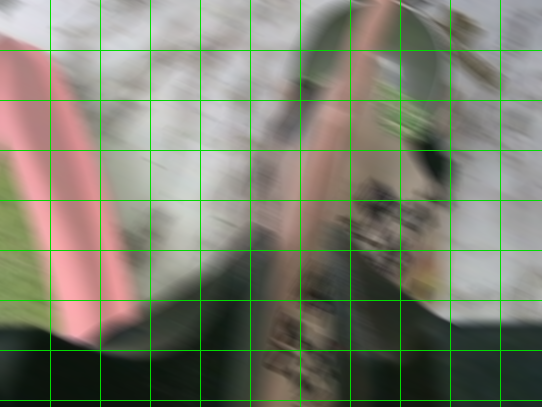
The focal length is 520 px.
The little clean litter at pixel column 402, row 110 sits 26.4 cm from the camera.
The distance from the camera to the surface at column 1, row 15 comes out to 60.1 cm.
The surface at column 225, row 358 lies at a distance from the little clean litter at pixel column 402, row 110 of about 20.8 cm.
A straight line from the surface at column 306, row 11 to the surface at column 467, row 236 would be 30.3 cm long.
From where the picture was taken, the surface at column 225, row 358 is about 8.4 cm away.
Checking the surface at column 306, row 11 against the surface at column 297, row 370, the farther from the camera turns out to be the surface at column 306, row 11.
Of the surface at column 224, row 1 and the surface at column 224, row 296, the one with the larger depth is the surface at column 224, row 1.
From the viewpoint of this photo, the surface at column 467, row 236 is 43.5 cm away.
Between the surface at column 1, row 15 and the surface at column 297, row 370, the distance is 56.5 cm.
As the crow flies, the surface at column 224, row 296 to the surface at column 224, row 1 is 54.5 cm.
